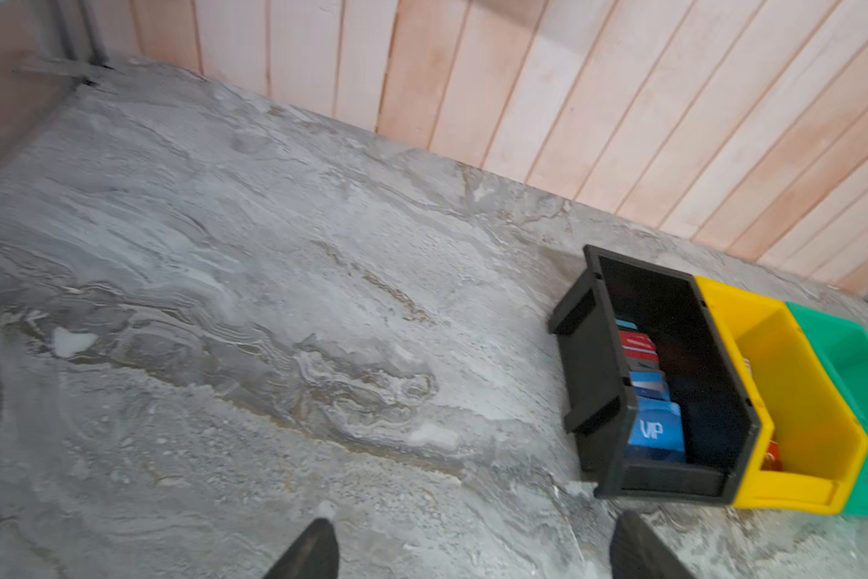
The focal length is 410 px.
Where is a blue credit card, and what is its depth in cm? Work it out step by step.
Location: (656, 432)
Opposite edges: (656, 447), (662, 401)
Size in pixels = sqrt((662 - 656)^2 + (447 - 401)^2) = 46 px
Actual size ≈ 3.7 cm
Distance = focal length * actual size / size in pixels = 410 * 3.7 / 46 = 33.0 cm
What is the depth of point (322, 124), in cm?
44.6
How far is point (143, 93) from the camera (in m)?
0.38
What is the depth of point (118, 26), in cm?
40.4
